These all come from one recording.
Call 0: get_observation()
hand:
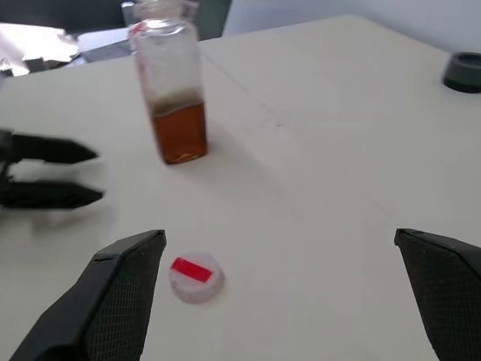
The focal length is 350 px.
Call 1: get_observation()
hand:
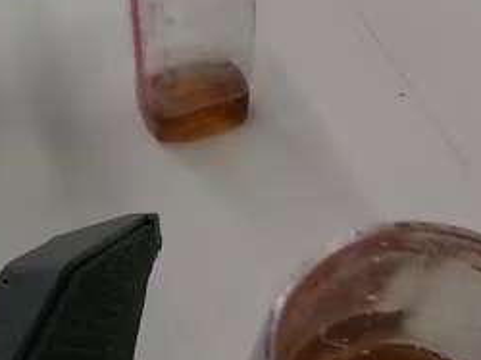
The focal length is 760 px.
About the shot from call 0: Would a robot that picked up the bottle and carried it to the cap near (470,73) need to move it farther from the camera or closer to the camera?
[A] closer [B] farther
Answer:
B
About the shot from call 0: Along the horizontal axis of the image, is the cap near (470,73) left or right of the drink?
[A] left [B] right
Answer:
B
